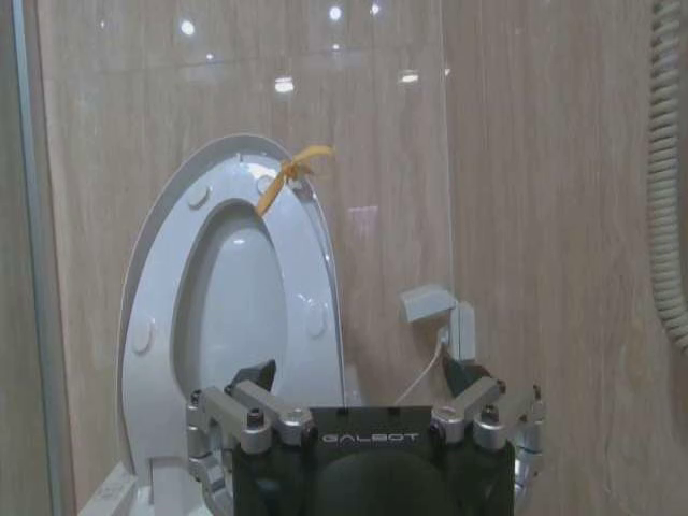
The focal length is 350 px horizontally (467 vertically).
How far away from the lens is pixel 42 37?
937mm

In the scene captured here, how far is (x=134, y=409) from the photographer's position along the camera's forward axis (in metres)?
0.59

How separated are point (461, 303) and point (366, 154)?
0.39 meters

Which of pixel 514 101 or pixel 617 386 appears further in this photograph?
pixel 514 101

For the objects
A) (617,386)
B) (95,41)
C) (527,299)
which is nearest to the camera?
(617,386)

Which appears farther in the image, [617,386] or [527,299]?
[527,299]

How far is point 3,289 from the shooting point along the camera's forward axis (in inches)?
33.81

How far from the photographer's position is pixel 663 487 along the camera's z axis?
33.8 centimetres

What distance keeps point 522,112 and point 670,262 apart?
32.7 cm

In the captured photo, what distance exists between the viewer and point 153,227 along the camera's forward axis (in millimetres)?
653

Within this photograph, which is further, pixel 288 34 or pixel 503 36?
pixel 288 34

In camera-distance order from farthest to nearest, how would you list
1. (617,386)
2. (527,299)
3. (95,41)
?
(95,41) → (527,299) → (617,386)

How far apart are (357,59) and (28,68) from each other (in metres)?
0.86

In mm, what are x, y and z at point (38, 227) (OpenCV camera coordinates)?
(-827, -67, 928)

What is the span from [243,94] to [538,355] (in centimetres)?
83.4

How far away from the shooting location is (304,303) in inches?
23.57

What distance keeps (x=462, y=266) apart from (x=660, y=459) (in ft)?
1.88

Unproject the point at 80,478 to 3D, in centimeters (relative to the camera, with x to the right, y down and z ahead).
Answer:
(-73.6, 45.1, 95.3)

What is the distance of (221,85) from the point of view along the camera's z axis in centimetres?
93.8

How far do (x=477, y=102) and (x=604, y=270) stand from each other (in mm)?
431

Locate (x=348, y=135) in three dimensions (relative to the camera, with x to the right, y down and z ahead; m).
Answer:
(0.006, -0.258, 0.958)

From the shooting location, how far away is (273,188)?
65.1cm

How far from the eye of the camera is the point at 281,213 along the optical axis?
644 millimetres
